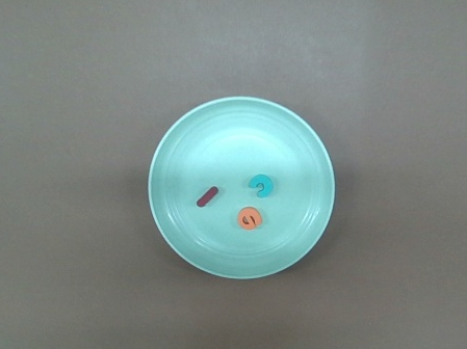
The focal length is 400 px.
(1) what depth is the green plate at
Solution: Approximately 438 millimetres.
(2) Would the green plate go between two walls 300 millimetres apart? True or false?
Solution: True
